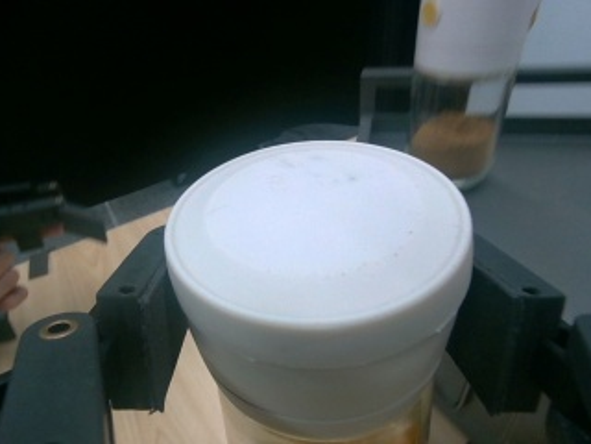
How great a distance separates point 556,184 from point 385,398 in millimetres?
291

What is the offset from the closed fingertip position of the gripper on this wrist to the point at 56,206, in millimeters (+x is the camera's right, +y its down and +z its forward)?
(-211, -22, 224)

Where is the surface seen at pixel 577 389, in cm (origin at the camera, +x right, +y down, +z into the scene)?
(4.5, 2.7, 6.6)

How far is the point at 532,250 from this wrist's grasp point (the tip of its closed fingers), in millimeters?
186

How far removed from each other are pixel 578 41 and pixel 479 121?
144.7 centimetres

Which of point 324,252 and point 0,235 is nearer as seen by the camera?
point 324,252

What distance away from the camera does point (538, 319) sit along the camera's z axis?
7.4 centimetres

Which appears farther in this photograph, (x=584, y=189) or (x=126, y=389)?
(x=584, y=189)

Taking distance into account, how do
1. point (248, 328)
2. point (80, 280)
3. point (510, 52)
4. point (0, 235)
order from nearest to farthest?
1. point (248, 328)
2. point (510, 52)
3. point (0, 235)
4. point (80, 280)

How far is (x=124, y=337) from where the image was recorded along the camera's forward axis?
69mm

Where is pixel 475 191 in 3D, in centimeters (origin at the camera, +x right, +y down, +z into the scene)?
(12.8, -2.2, 29.4)

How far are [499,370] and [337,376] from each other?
3.8 cm

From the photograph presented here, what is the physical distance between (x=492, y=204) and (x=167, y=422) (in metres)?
0.285

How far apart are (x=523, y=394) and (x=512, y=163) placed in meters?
0.284

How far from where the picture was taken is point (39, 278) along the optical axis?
432 millimetres

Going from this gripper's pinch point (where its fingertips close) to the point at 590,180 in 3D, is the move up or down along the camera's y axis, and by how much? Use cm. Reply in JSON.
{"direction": "up", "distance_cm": 3.8}

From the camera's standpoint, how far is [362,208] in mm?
74

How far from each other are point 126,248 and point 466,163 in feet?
1.238

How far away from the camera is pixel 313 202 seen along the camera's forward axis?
7.6 cm

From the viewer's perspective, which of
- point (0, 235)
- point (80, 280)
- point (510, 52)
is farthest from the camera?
point (80, 280)

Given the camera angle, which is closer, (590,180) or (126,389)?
(126,389)

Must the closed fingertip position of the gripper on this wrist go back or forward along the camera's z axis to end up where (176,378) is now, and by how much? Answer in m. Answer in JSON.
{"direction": "forward", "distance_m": 0.219}

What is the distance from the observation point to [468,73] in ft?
0.819

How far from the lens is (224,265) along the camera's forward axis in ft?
0.211

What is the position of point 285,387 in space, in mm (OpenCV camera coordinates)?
(-2, 26, 63)

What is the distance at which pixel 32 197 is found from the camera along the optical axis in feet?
1.112

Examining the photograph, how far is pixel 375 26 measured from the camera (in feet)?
4.844
